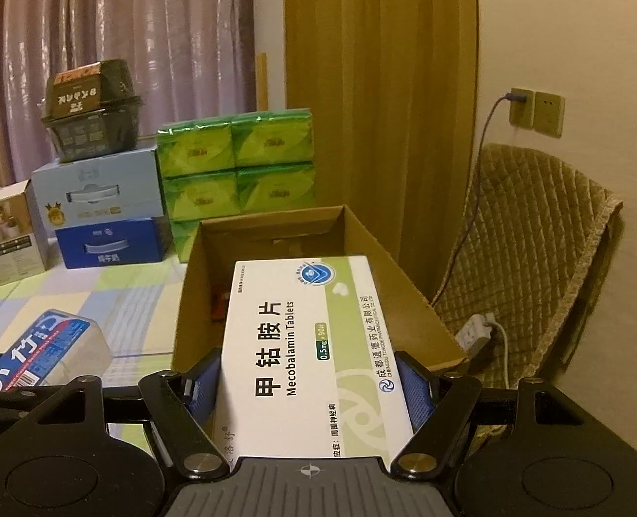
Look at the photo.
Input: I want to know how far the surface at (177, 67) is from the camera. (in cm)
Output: 132.8 centimetres
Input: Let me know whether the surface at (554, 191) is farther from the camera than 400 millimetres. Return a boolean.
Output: true
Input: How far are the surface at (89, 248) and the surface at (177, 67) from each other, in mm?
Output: 1082 millimetres
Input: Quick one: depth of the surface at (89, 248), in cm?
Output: 61.2 centimetres
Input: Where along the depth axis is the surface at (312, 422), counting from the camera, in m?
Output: 0.108 metres
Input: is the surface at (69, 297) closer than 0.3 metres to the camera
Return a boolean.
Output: false
